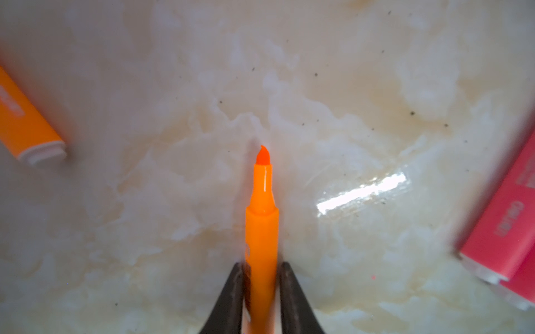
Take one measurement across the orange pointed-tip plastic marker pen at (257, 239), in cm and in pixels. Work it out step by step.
Real size ≈ 1.4 cm
Edges: (245, 239), (277, 240)
Apparent size = √((277 - 245)² + (240 - 239)²) = 32 px
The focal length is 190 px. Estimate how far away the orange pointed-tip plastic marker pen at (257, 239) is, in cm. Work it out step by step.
Distance = focal length × real size / apparent size = 190 × 1.4 / 32 = 8.3 cm
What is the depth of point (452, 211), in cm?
8.9
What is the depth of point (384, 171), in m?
0.087
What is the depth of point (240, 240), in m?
0.095
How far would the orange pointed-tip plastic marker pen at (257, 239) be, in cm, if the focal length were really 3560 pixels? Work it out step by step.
Distance = focal length × real size / apparent size = 3560 × 1.4 / 32 = 155.8 cm
